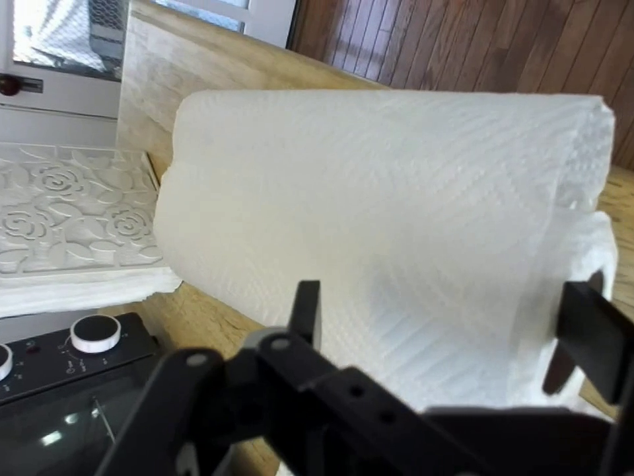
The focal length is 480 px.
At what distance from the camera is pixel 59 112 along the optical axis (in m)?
1.646

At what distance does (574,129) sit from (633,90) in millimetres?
1151

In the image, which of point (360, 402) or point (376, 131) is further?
point (376, 131)

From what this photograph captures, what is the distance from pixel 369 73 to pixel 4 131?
1.187 m

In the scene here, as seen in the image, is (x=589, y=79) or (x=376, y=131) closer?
(x=376, y=131)

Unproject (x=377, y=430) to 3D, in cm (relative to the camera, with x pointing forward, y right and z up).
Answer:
(8.2, 1.0, -3.3)

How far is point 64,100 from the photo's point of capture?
1641 mm

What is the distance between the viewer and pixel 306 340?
12.6 centimetres

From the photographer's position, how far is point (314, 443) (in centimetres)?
9.9

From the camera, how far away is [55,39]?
5.208 ft

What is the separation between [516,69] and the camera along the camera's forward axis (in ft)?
4.201

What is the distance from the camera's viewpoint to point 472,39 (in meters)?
1.383

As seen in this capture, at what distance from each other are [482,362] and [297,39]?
2.055 meters

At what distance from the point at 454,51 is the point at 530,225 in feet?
4.706

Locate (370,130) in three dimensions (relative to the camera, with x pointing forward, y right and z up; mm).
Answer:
(208, 23, 46)

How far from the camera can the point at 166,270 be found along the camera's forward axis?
480mm

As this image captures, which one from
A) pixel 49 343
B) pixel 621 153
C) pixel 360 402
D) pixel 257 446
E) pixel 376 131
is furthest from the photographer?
pixel 621 153
